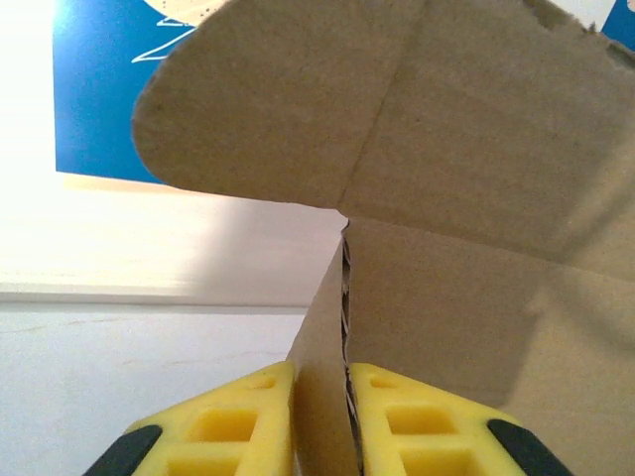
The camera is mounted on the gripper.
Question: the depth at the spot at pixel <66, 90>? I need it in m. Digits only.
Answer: 0.320

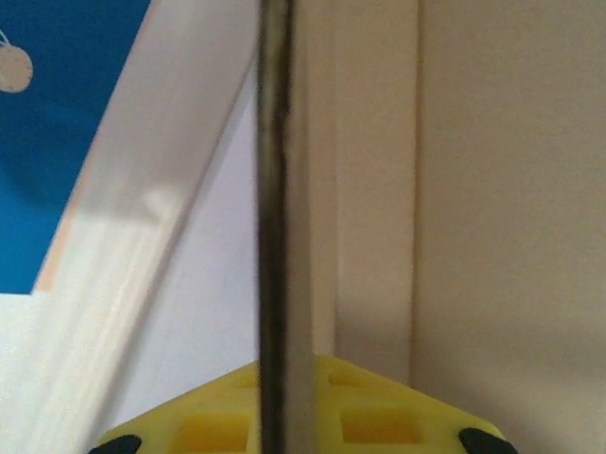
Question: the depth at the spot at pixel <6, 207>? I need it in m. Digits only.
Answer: 0.403

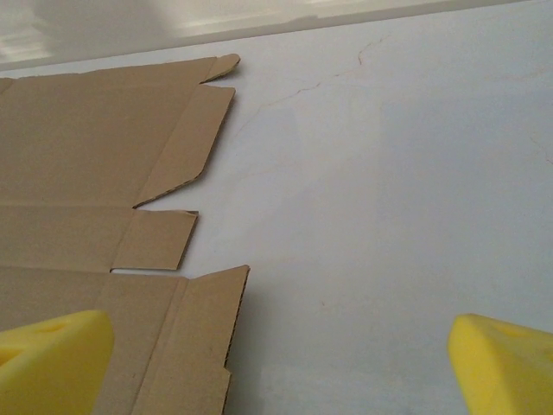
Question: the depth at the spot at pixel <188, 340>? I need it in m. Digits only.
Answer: 0.172

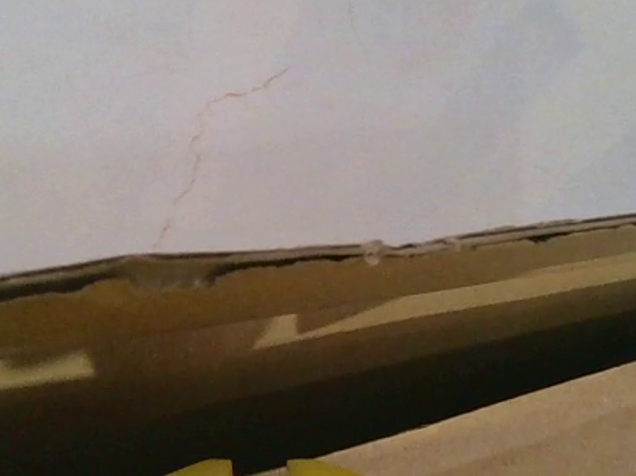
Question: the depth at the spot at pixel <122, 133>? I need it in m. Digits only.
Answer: 0.306

